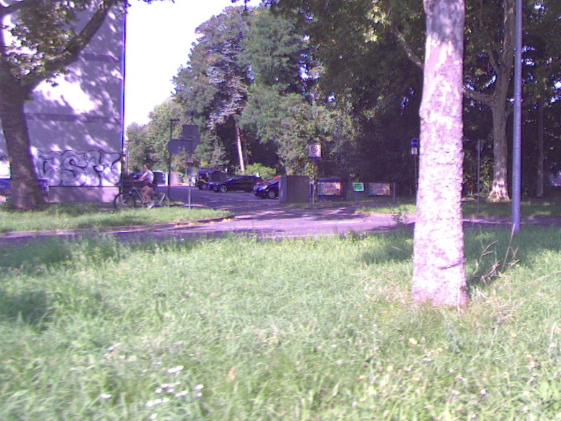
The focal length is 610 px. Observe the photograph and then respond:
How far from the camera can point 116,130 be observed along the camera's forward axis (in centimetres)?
3051

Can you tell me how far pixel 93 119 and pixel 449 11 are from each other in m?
27.5

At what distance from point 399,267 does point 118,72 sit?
26142 millimetres

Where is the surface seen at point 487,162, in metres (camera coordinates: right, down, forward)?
(12.01, -2.62, 34.17)

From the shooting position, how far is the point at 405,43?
28.3 metres

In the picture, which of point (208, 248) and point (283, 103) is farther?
point (283, 103)

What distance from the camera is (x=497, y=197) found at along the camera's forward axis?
27.2m

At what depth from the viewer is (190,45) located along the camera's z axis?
70.5m

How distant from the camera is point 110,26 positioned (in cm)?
3010

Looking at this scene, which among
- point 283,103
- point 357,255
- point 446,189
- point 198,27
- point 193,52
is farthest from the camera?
point 193,52

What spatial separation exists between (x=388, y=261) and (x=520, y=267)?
4.99ft

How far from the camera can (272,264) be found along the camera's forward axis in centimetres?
687

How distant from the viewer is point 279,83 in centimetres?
5204

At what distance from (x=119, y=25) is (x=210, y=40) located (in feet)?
119

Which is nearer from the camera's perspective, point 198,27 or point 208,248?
point 208,248

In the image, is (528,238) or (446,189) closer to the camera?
(446,189)

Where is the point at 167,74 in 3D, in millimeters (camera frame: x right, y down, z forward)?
(-12425, -14776, 71200)

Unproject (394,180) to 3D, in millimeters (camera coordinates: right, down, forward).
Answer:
(6827, -1679, 36156)

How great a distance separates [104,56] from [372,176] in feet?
54.2

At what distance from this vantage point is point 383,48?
3408cm

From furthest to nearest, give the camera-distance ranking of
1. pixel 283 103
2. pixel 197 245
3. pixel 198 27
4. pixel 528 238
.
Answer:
pixel 198 27
pixel 283 103
pixel 528 238
pixel 197 245

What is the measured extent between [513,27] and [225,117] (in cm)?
5798

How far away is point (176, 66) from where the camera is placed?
233 ft
